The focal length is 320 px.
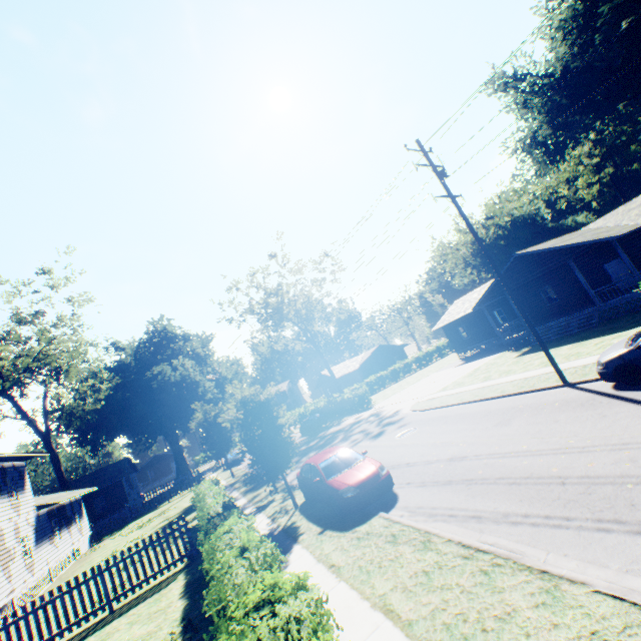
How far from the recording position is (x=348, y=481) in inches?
385

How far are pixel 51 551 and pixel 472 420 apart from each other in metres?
28.3

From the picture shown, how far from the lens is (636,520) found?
491 cm

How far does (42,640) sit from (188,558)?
15.0ft

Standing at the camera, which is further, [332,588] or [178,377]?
[178,377]

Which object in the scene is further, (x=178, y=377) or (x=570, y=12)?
(x=178, y=377)

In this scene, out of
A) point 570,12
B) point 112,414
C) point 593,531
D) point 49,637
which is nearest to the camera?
point 593,531

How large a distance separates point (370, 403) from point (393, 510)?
2561 centimetres

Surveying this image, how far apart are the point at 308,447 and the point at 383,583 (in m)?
21.3

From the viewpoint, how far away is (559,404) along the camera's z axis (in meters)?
10.8

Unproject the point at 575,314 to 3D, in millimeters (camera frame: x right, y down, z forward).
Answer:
(17497, -378, 22000)

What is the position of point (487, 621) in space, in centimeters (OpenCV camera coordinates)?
(224, 404, 430)

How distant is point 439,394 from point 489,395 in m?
6.59

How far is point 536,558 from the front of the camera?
509 centimetres

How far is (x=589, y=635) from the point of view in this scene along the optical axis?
358 cm

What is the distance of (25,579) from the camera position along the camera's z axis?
1794cm

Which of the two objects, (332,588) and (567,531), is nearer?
(567,531)

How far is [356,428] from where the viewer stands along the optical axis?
24.8m

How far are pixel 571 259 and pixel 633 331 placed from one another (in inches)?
308

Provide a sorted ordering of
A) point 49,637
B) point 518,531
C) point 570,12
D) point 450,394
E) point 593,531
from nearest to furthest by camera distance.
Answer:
1. point 593,531
2. point 518,531
3. point 49,637
4. point 450,394
5. point 570,12

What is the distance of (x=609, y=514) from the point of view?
5.26 m

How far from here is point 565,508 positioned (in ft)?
19.2

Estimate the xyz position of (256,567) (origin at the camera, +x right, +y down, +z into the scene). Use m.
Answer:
(-0.99, 3.84, 4.98)
